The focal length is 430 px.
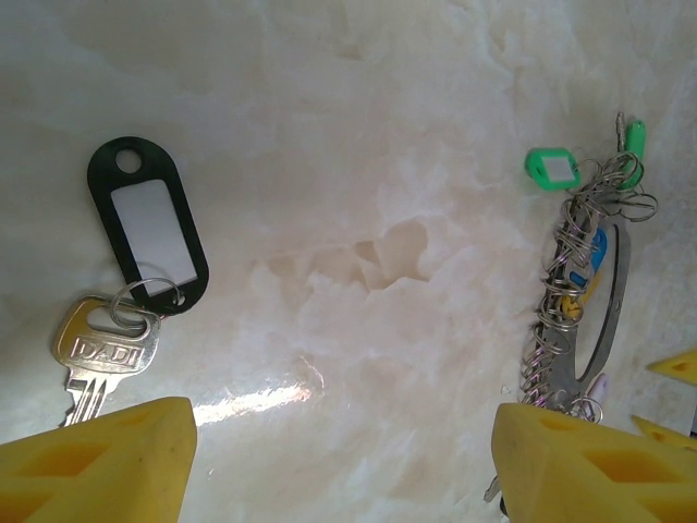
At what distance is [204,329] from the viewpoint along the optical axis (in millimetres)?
131

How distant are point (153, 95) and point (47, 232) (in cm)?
4.3

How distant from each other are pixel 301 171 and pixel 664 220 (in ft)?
1.20

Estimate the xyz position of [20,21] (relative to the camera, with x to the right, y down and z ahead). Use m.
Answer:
(-0.070, -0.053, 0.093)

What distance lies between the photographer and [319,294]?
6.12 inches

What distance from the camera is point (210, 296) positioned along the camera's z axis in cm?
13.1

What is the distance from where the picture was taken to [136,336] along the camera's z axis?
11.9 centimetres

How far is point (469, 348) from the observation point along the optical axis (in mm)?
219

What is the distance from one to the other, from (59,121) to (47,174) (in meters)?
0.01

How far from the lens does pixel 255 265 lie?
138mm

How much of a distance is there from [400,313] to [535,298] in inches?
4.40

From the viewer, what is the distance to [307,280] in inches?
5.94

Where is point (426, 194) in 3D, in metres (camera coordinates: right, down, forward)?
(0.036, -0.030, 0.180)

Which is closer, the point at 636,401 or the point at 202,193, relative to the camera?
the point at 202,193

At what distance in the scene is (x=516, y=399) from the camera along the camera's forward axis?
0.26 m

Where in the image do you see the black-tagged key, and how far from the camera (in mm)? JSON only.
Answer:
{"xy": [104, 351], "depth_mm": 114}

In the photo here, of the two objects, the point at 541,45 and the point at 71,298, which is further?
the point at 541,45

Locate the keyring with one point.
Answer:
(619, 289)
